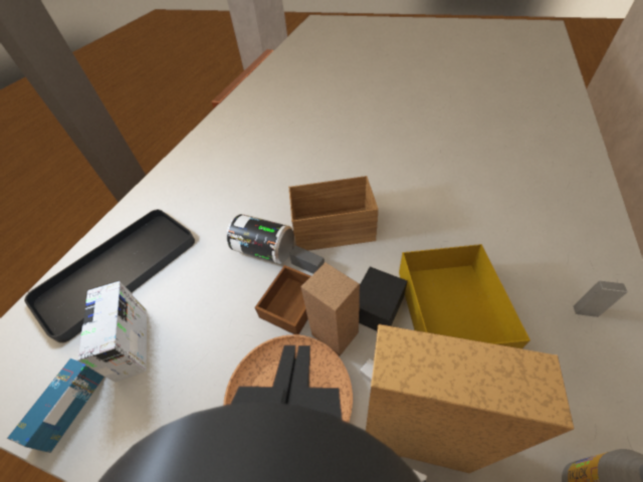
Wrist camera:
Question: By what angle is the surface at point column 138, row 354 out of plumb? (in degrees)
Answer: 0°.

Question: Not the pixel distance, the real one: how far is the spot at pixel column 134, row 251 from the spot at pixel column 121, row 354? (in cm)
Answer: 27.7 cm.

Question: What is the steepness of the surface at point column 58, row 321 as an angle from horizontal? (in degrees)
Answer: 0°.

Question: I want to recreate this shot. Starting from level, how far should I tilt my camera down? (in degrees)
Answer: 50°.

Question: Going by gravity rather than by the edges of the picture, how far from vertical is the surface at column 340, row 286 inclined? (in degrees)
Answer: 90°.

